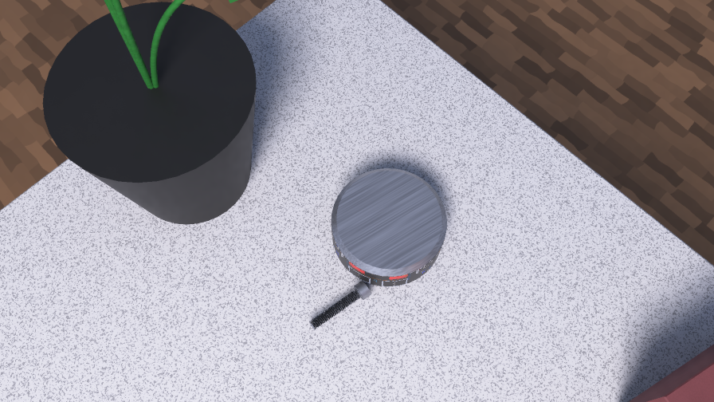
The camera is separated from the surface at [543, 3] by 162 cm.
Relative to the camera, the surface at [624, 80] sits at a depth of 154 cm.
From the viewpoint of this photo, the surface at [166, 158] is 41 cm away.
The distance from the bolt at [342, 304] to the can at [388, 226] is 7 cm.
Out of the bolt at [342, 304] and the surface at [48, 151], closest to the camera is the bolt at [342, 304].
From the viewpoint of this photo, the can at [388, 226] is 49 cm away.
